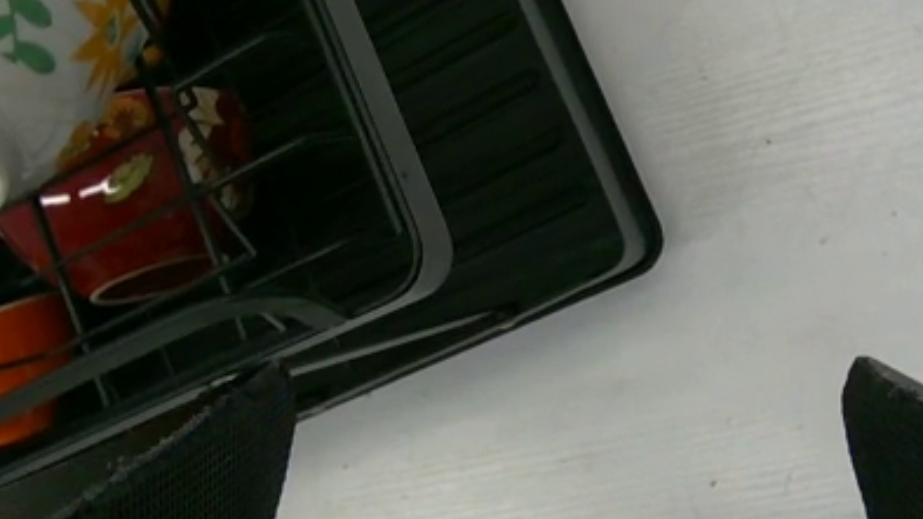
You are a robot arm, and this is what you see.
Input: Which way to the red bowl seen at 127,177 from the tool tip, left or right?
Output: Left.
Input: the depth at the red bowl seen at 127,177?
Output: 37.5 centimetres.
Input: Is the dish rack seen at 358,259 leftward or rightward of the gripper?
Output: Left.
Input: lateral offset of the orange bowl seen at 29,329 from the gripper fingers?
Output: Left 25.0 centimetres.
